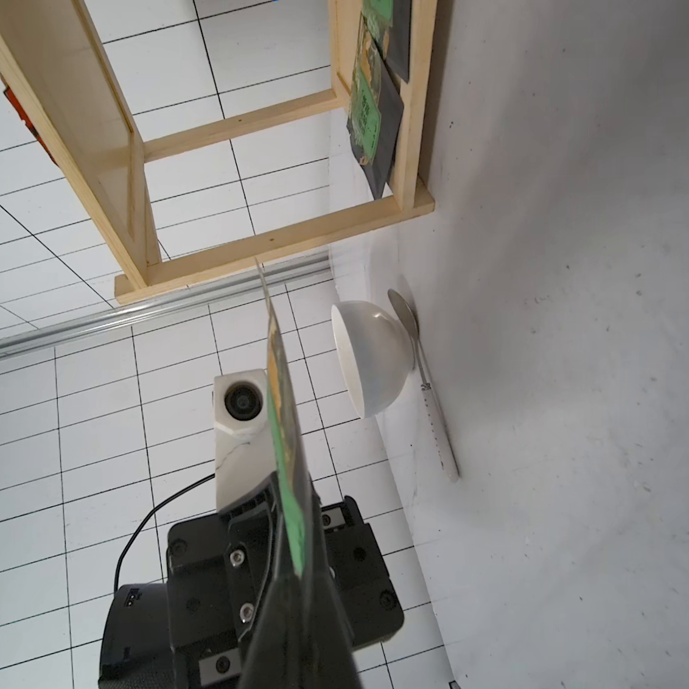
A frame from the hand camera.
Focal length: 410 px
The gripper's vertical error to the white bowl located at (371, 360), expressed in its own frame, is 0.082 meters down.
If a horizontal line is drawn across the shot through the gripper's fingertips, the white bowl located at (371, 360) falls above it.
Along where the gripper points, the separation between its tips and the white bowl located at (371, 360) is 0.288 meters.
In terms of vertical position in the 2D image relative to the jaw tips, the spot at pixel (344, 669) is further down.
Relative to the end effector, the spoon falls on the right.
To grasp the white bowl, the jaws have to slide right.
